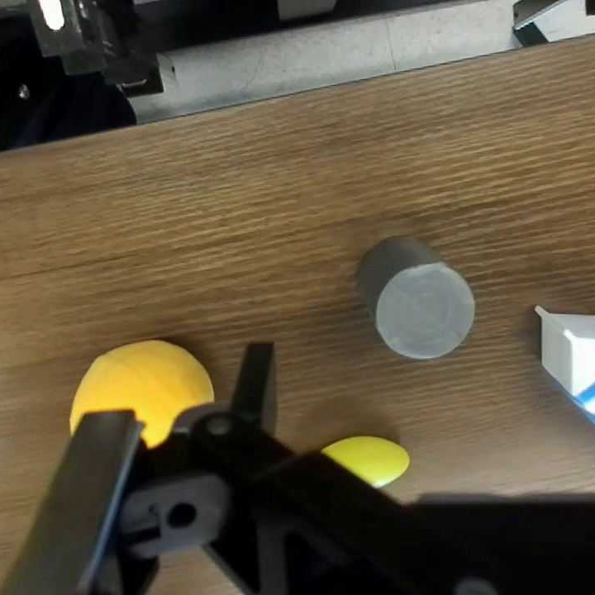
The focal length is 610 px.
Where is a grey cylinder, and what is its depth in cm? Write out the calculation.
Position in the image: (416, 294)
Edges: (378, 332), (446, 264)
Span in pixels = √((446 - 378)² + (332 - 264)²) = 96 px
Actual span ≈ 4.1 cm
Depth = focal length × actual span / span in pixels = 610 × 4.1 / 96 = 26.1 cm
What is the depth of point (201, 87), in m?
0.991
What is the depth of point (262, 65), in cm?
98.8
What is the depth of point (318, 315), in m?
0.324
